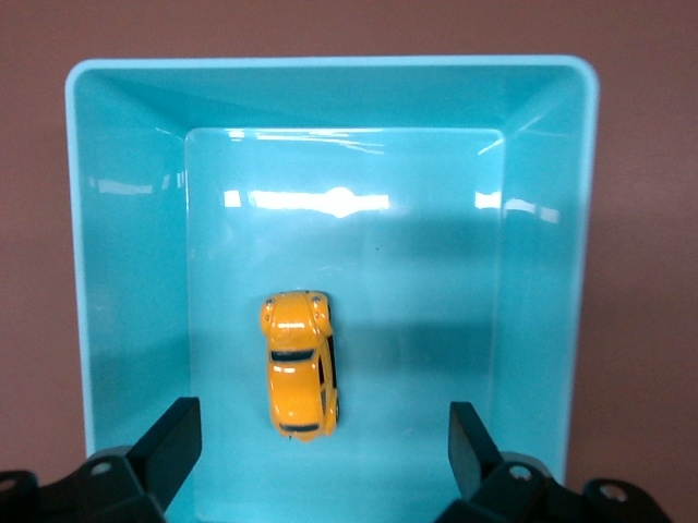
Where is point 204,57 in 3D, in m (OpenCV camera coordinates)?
(-0.103, -0.145, 0.292)

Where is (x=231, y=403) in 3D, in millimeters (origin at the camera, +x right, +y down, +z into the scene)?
(-91, 104, 319)

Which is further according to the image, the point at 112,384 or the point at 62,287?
the point at 62,287

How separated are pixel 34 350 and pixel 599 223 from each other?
425 millimetres

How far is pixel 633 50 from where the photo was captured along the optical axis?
0.271 m

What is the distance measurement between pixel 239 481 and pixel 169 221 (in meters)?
0.204

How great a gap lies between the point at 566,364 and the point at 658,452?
170mm

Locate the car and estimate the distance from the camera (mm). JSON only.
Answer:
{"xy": [297, 365], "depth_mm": 273}

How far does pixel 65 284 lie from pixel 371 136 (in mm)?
253

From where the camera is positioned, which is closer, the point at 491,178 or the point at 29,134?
the point at 491,178

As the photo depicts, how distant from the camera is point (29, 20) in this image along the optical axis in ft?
0.976

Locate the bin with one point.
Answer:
(132, 274)

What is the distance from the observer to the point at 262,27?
0.941 ft

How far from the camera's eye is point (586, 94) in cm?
18.5

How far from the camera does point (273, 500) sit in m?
0.324

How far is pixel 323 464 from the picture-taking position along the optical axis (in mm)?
319

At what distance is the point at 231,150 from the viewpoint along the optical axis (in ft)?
0.976

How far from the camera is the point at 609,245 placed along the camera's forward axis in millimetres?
285

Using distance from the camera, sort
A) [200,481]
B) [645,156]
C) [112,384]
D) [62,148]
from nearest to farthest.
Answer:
[112,384] → [645,156] → [62,148] → [200,481]
